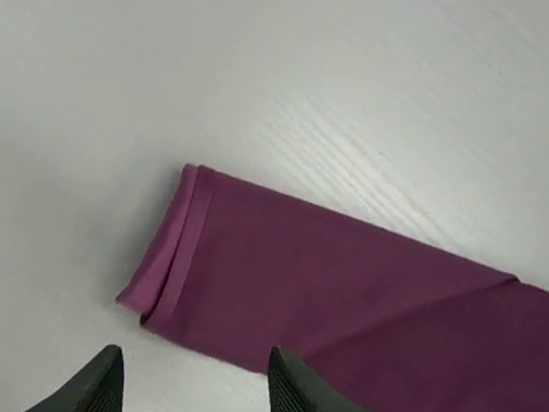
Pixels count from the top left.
the case @ (369,322) camera depth: 0.300 meters
lateral move to align with the case @ (369,322): 0.088 meters right
